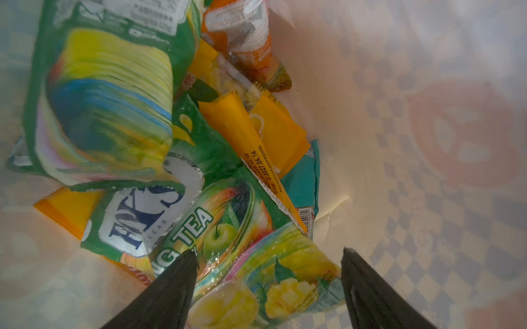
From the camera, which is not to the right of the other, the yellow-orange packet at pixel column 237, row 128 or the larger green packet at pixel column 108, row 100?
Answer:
the larger green packet
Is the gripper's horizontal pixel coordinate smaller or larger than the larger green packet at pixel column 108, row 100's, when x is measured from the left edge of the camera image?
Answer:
larger
